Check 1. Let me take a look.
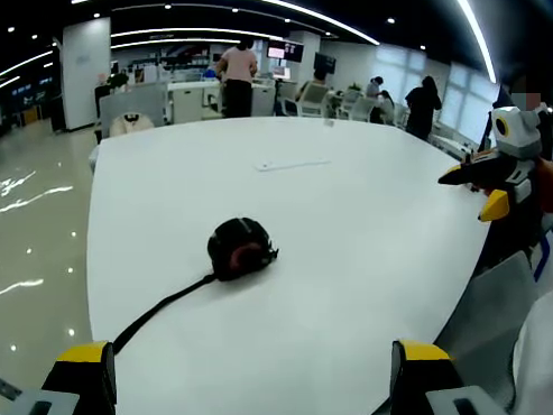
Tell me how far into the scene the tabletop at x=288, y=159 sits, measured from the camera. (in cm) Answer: 75 cm
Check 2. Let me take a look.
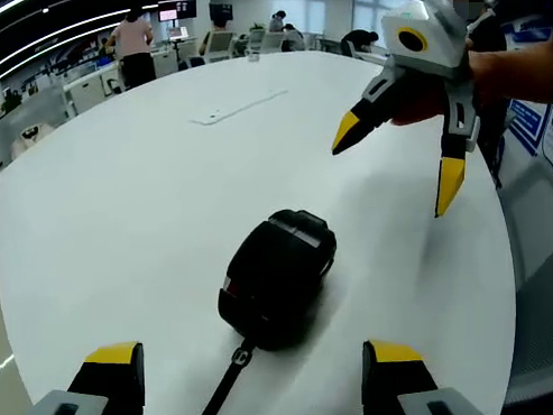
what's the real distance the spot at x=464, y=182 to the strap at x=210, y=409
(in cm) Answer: 51 cm
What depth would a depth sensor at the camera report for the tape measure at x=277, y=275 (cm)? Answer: 12 cm
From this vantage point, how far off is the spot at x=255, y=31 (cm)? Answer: 346 cm
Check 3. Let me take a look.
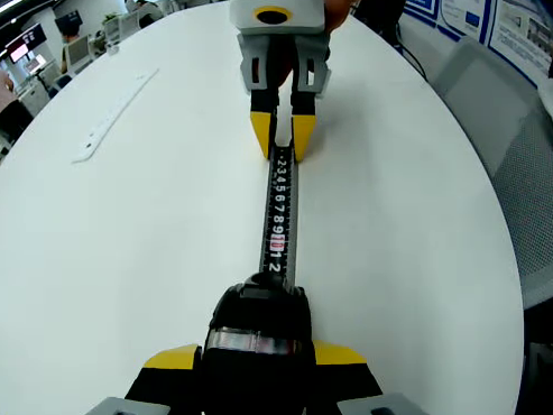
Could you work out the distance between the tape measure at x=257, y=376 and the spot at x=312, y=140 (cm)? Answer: 23 cm
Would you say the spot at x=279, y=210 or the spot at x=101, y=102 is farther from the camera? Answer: the spot at x=101, y=102
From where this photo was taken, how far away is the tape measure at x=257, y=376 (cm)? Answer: 7 cm
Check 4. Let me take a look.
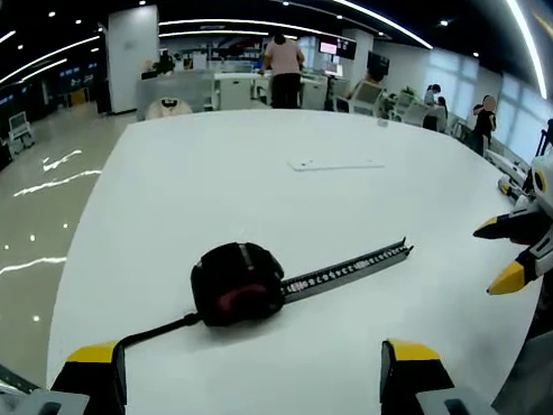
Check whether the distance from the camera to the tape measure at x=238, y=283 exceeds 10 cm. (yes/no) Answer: yes
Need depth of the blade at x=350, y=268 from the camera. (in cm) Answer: 29 cm
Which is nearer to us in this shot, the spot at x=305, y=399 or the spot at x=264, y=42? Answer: the spot at x=305, y=399
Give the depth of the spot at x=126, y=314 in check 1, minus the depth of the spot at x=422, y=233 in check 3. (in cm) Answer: 6 cm
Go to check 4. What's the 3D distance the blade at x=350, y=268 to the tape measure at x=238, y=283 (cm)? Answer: 17 cm
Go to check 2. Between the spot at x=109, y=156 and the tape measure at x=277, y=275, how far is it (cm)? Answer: 39 cm
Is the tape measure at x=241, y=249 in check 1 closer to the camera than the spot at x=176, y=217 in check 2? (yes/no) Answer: no
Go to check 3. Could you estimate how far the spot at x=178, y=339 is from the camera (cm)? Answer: 15 cm
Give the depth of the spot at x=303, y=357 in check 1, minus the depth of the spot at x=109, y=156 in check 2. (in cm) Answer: -9 cm
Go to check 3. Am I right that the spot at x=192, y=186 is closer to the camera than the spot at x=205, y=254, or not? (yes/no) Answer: no
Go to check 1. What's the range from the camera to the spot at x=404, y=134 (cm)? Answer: 174 cm
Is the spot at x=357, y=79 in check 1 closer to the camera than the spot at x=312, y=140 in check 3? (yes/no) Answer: no
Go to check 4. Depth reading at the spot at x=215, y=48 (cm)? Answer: 519 cm
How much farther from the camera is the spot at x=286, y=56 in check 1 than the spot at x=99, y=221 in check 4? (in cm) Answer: 321 cm
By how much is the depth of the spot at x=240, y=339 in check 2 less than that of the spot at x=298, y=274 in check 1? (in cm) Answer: 21 cm
